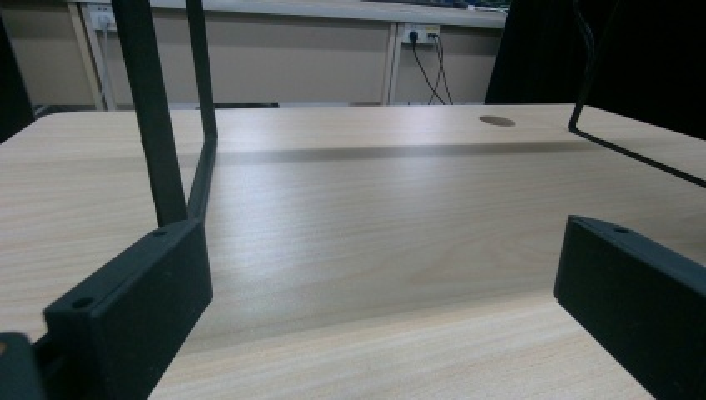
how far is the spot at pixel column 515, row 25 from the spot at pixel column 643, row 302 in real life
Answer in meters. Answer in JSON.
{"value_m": 1.523}
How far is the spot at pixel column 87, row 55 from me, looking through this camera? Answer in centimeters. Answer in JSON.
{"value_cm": 127.7}
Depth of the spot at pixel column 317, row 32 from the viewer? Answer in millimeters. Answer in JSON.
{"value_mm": 1430}
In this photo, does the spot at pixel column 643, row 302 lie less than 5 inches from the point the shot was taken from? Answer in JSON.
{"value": true}
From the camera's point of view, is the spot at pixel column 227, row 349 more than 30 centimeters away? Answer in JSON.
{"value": false}
